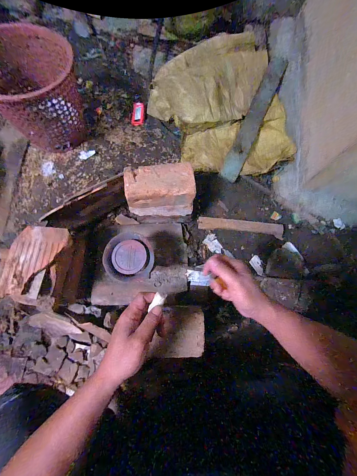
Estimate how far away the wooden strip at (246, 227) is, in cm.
73.8
